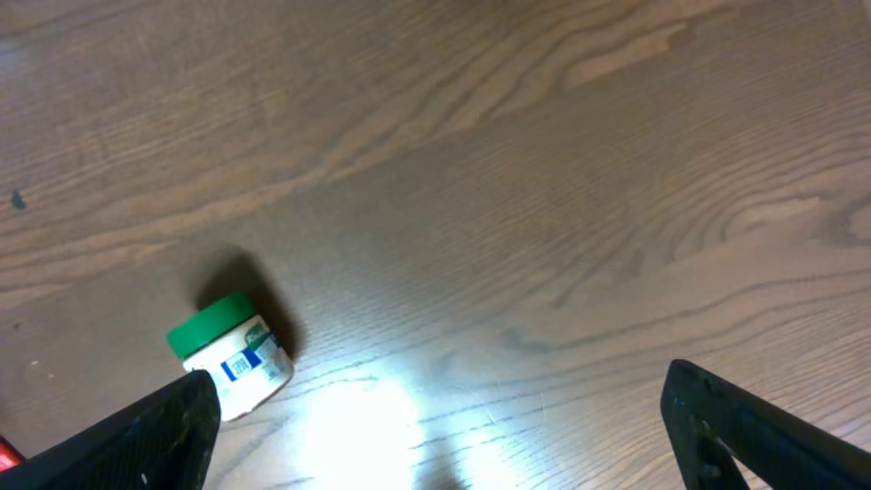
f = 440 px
To hold on to the green lid for as long as possible while panning, which way should the camera go, right or left?
A. right
B. left
B
Do you agree or disagree: the gripper isn't to the left of the jar in the wrist camera image.
A. agree
B. disagree
A
If a spotlight crossed the photo starting at the left edge, would it light the jar after or before lighting the centre?
A. before
B. after
A
Which way should the green lid be pushed to move it toward the middle of the photo, left or right?
A. right
B. left
A
